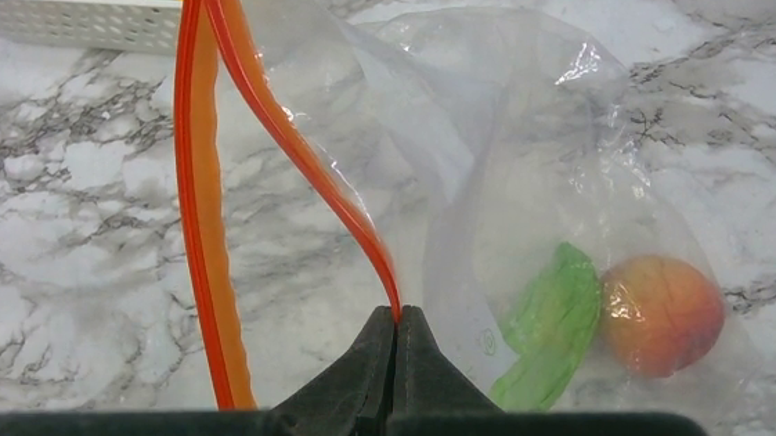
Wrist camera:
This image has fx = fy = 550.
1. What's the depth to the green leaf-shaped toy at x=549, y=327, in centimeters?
30.4 centimeters
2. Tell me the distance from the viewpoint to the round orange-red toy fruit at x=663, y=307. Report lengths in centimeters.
31.7 centimeters
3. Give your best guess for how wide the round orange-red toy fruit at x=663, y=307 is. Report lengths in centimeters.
7.0 centimeters
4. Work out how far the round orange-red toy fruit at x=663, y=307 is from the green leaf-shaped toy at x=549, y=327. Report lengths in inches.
2.8 inches
